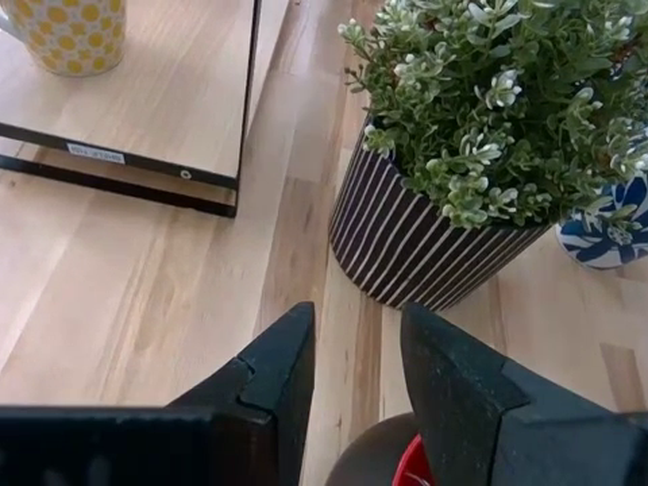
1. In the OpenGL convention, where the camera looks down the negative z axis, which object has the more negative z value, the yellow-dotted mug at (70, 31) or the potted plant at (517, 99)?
the yellow-dotted mug
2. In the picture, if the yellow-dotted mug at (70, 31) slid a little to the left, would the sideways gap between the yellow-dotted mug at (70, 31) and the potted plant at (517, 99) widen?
yes
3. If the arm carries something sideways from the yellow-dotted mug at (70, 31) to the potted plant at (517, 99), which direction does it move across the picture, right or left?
right
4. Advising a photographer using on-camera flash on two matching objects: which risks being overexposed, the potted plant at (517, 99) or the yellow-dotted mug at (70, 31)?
the potted plant
